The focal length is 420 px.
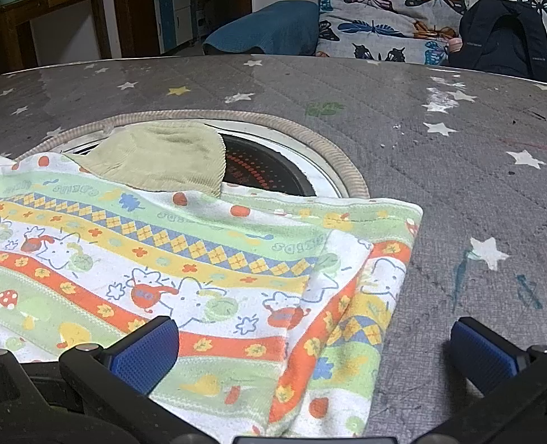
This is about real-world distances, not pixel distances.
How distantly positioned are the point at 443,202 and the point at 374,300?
92 mm

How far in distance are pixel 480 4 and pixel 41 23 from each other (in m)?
2.561

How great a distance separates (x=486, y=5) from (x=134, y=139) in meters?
1.324

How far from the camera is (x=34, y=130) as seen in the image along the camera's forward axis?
1.134 ft

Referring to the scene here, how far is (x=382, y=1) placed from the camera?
149.5 cm

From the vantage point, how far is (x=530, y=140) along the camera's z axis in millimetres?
276

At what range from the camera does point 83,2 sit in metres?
2.104

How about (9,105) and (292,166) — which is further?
(9,105)

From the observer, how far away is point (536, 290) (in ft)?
0.532

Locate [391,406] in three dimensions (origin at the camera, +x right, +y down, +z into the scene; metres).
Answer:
(0.040, 0.064, 0.130)

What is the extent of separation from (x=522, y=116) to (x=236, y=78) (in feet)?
0.902

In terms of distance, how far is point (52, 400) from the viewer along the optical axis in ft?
0.274

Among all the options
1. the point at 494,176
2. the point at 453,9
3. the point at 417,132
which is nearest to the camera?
the point at 494,176

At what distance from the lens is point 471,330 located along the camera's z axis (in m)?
0.107

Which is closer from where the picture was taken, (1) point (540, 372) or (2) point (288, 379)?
(1) point (540, 372)

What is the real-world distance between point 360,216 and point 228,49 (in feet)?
3.541

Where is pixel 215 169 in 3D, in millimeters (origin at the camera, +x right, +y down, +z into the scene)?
(-35, -31, 247)

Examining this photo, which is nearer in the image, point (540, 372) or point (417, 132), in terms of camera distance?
point (540, 372)

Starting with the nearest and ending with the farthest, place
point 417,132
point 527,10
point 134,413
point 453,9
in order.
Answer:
point 134,413, point 417,132, point 527,10, point 453,9

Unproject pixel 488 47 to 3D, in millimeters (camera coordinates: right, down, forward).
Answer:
(702, -585, 1169)

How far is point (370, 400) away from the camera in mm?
129

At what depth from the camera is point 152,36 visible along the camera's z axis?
2412mm

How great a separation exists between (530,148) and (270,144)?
0.192 metres
